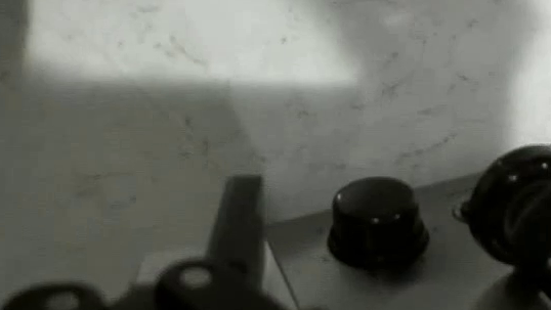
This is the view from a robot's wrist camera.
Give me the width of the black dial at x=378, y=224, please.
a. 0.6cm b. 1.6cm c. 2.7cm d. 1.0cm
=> c
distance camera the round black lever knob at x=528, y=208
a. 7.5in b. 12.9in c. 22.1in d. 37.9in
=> a
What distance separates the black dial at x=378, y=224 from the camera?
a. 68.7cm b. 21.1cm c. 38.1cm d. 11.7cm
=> b
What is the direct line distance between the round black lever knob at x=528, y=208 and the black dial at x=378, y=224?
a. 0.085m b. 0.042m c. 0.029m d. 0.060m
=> b
